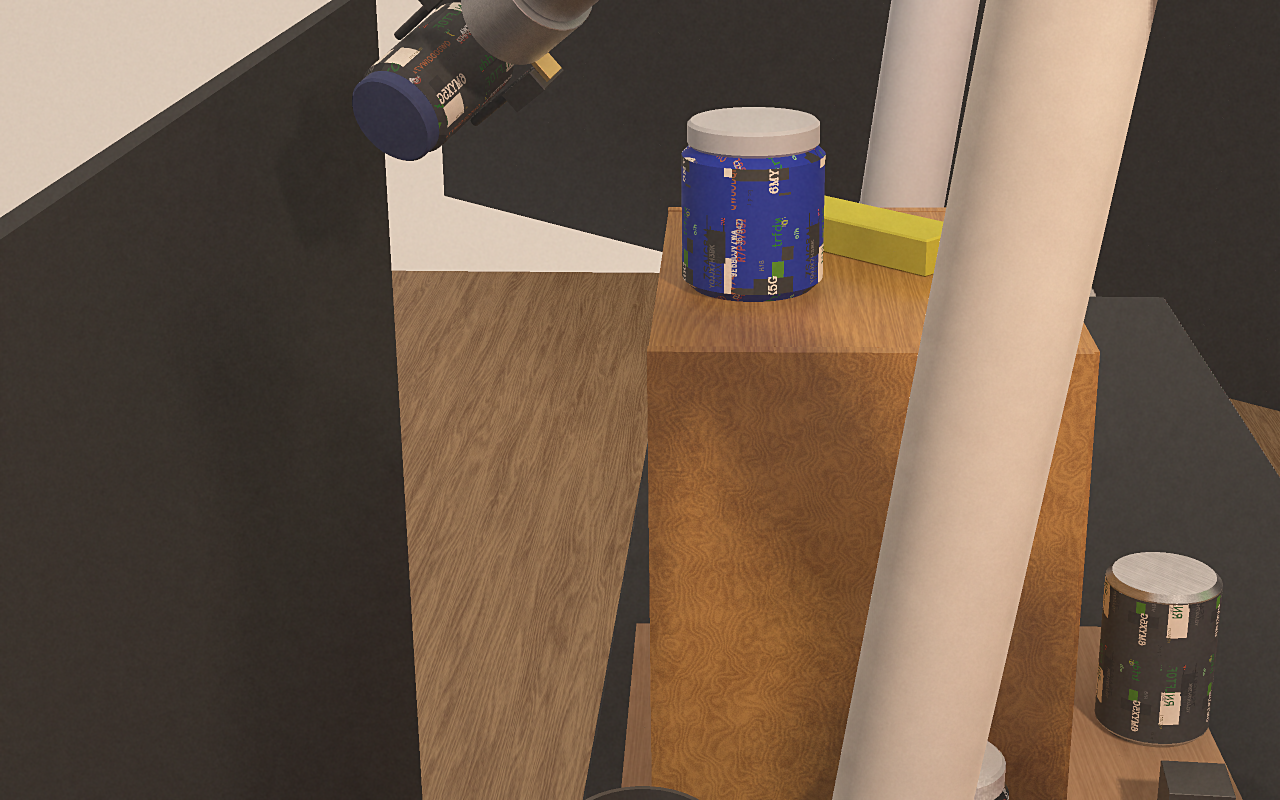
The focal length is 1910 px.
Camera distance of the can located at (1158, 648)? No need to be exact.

The can located at (1158, 648) sits 48 in from the camera.

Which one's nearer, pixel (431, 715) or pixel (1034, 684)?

In this photo, of pixel (431, 715) and pixel (1034, 684), the one closer to the camera is pixel (1034, 684).

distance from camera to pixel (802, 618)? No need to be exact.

The camera sees pixel (802, 618) at a depth of 42 in.

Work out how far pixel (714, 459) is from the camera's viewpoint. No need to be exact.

Seen from the camera, pixel (714, 459) lies at a depth of 41 in.

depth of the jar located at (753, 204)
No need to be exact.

The depth of the jar located at (753, 204) is 43 in.

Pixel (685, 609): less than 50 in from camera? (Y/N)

Y

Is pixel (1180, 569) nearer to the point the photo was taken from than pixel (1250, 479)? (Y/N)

Y

